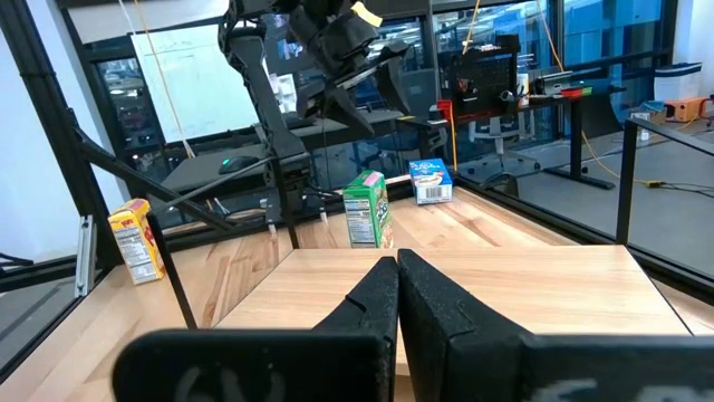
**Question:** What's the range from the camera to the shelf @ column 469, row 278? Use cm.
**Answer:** 37.8

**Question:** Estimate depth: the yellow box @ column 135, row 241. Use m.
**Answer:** 0.566

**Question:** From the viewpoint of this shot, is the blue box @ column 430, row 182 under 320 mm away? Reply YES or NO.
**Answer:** NO

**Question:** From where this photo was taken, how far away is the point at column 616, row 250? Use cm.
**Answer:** 38.0

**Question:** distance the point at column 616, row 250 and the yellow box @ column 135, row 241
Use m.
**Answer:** 0.649

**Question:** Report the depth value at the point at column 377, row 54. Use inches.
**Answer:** 20.4

